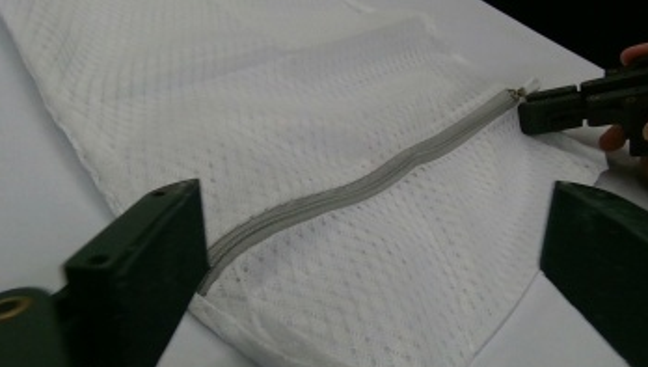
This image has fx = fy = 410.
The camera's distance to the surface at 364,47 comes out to 0.326 m.
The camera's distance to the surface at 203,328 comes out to 0.143 m.
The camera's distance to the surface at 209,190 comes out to 0.184 m.
